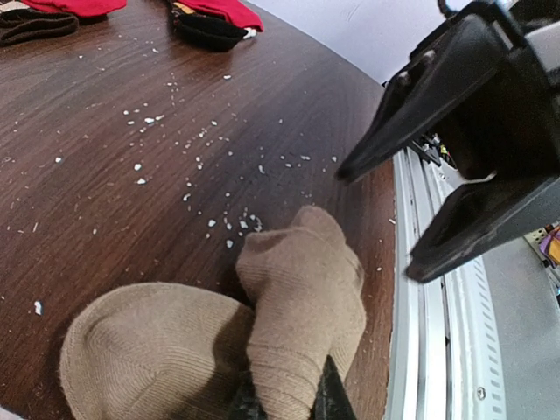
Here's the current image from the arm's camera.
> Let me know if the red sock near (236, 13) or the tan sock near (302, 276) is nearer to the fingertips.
tan sock
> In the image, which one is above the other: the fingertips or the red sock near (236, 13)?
the red sock near (236, 13)
